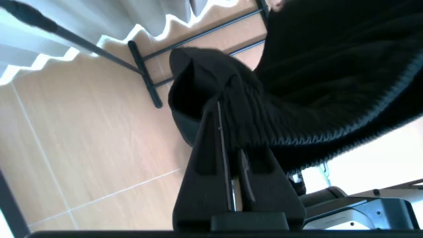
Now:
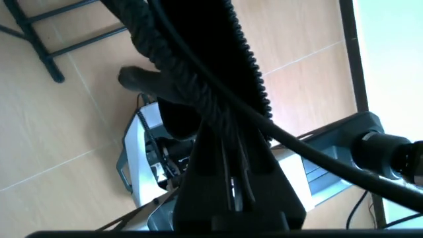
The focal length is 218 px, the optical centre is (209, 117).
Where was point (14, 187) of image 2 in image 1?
[117, 194]
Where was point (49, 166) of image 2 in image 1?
[143, 180]
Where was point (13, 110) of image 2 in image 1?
[123, 130]
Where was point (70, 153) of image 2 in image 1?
[161, 169]
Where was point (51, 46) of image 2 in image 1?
[156, 78]
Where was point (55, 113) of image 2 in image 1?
[152, 134]
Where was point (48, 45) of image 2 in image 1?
[153, 78]
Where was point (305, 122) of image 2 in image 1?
[406, 158]
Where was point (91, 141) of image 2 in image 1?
[178, 161]
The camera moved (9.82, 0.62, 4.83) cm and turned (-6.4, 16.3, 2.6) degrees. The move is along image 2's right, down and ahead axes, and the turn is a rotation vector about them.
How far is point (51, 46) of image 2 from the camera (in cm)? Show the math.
Match in image 1: (156, 78)
Lens distortion: small
Without the rotation = (156, 78) rotated by (6.4, -16.3, -2.6) degrees = (78, 50)
Shift in x = 78 - 51 = 27 px
Pixels from centre = 78 - 209 = -131 px
Depth = (focal length * move right - pixels from centre * move ahead) / shift = (218 * 9.82 - (-131) * 4.83) / 27 = (2140.76 - (-632.73)) / 27 = 2773.49 / 27 = 102.7 cm
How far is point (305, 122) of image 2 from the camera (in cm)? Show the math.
Match in image 1: (406, 158)
Lens distortion: small
Without the rotation = (406, 158) rotated by (6.4, -16.3, -2.6) degrees = (314, 122)
Shift in x = 314 - 305 = 9 px, too small to triangulate
Depth ≈ 148.7 cm
